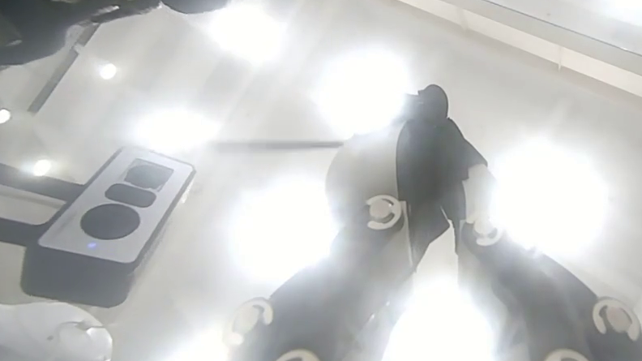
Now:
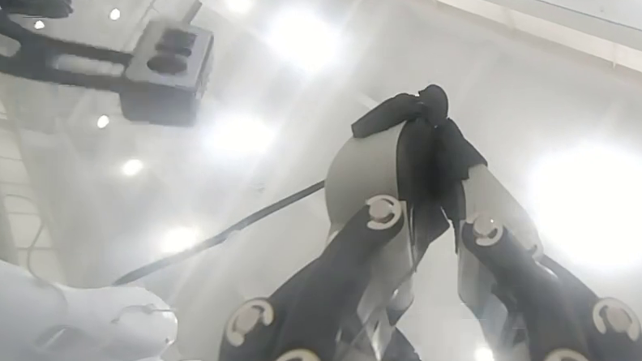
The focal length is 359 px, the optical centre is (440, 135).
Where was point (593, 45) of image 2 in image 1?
[541, 47]
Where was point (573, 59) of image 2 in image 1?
[522, 60]
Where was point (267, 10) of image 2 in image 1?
out of view
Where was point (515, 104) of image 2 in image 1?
[468, 102]
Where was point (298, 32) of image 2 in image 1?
[241, 23]
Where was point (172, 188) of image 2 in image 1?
hidden
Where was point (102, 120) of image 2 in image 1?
[3, 114]
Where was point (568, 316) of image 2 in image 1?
on the gripper
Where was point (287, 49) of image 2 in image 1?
[228, 41]
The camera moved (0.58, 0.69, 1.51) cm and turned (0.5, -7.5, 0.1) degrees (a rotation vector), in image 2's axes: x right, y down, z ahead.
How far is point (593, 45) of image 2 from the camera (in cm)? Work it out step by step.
In image 1: (541, 47)
Lens distortion: small
Corrected for the turn = (541, 47) rotated by (-0.5, 7.5, -0.1) degrees = (594, 46)
Disparity in x = 594 − 593 = 1 px, too small to triangulate
Depth by eye ≈ 393.8 cm
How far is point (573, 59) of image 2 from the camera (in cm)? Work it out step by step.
In image 1: (522, 60)
Lens distortion: small
Corrected for the turn = (522, 60) rotated by (-0.5, 7.5, -0.1) degrees = (573, 60)
Disparity in y = 60 − 59 = 1 px, too small to triangulate
Depth by eye ≈ 420.0 cm
